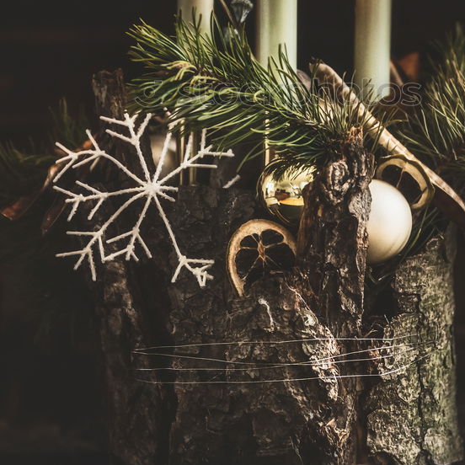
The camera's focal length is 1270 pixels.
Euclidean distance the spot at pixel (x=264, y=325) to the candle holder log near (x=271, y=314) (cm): 0.8
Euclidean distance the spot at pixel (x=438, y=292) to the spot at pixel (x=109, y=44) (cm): 35.3
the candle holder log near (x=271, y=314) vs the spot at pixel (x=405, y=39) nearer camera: candle holder log near (x=271, y=314)
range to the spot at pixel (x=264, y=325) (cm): 69.0
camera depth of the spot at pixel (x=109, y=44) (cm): 96.4
